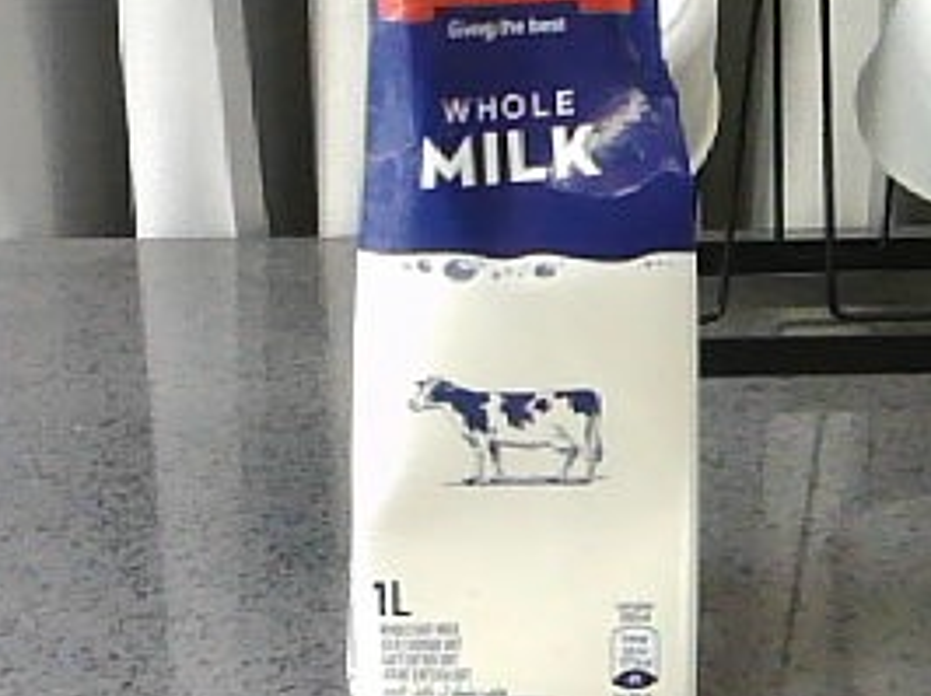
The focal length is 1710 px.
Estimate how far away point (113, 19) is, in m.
0.773
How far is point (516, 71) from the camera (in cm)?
32.2
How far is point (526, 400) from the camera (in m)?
0.335
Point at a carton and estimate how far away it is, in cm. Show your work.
Position in the image: (526, 225)
Opposite edges: (357, 232), (693, 237)
Span in the image = √((693 − 357)² + (237 − 232)²) = 336 px
Actual span ≈ 6.4 cm
Distance = focal length × actual span ÷ span in the image = 1710 × 6.4 ÷ 336 = 32.6 cm
